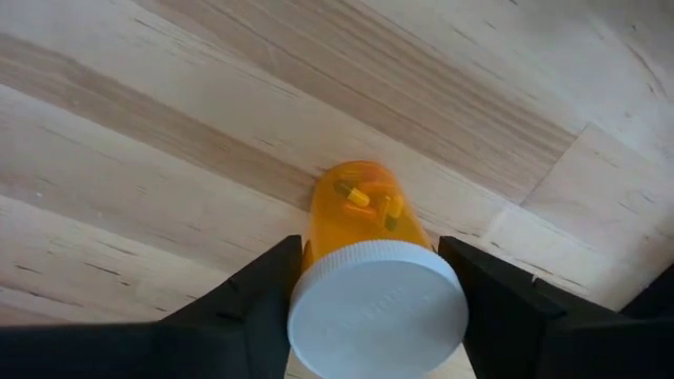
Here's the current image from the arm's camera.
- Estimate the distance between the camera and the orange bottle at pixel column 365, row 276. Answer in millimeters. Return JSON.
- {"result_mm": 78}
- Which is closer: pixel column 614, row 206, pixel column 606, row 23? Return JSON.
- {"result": "pixel column 606, row 23"}
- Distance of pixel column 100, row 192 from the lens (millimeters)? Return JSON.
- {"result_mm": 133}
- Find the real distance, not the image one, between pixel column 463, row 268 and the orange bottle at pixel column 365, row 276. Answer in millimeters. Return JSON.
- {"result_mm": 27}
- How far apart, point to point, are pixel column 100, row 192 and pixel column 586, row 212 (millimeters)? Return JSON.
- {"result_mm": 211}
